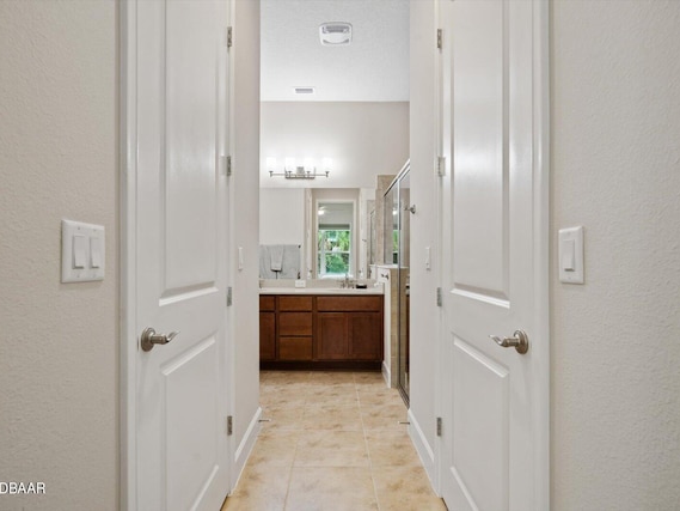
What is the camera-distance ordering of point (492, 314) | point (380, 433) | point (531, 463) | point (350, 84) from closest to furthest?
point (531, 463)
point (492, 314)
point (380, 433)
point (350, 84)

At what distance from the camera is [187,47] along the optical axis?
51.2 inches

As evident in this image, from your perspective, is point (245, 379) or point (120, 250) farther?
point (245, 379)

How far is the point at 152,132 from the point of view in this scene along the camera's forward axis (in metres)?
1.04

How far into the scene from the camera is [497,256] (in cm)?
122

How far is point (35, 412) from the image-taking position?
0.65 meters

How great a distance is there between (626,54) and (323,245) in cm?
363

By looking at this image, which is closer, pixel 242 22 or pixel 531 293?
pixel 531 293

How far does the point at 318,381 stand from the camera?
11.6 feet

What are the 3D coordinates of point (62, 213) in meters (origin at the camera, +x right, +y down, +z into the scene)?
(-0.50, -0.07, 0.71)

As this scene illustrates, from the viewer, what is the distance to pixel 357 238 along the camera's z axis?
167 inches

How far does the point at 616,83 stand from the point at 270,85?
144 inches

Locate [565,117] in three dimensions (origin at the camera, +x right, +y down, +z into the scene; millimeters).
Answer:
(502, -305, 902)

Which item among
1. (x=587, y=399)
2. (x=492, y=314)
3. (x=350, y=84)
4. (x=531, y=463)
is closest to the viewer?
(x=587, y=399)

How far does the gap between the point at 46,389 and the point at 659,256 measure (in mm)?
1034

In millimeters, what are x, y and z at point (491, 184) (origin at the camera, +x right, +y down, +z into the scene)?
(473, -220, 1261)

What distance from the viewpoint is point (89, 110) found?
79 cm

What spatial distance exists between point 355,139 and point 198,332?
11.1 feet

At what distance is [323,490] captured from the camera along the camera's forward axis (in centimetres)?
186

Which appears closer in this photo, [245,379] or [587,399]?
[587,399]

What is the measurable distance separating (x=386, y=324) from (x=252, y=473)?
6.20 ft

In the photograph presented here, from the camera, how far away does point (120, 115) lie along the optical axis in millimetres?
905

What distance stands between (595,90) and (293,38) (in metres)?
2.84
